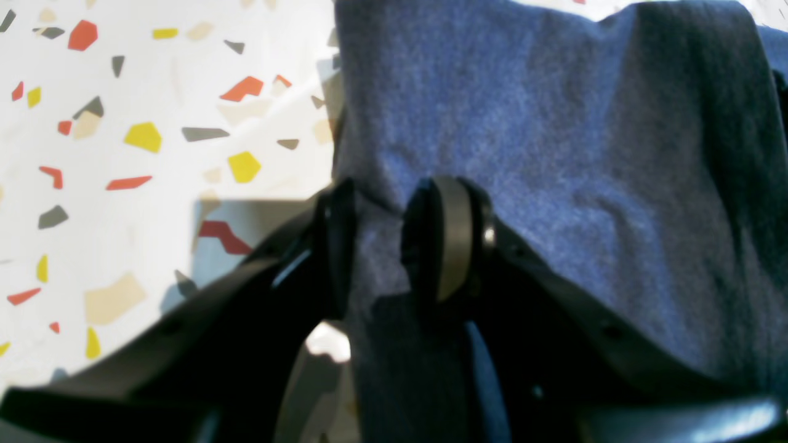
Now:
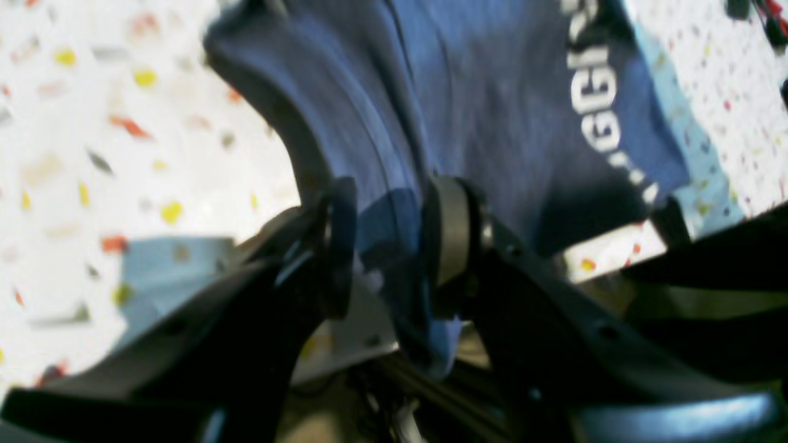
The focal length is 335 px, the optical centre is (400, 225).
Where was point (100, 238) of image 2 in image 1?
hidden
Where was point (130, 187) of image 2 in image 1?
hidden
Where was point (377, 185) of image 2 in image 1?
hidden
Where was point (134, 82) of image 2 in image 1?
[232, 174]
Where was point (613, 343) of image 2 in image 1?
on the gripper
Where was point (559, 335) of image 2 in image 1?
on the gripper
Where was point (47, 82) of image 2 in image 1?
[133, 177]
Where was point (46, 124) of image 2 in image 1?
[129, 233]
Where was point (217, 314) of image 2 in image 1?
on the gripper
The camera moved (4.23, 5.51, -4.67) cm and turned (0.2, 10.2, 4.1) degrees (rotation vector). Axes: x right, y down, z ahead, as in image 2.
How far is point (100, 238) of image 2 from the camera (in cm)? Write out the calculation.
Same point in image 1: hidden, so can't triangulate
Depth: about 14.0 cm
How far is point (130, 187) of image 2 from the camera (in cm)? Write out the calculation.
Same point in image 1: hidden, so can't triangulate
Depth: about 14.8 cm
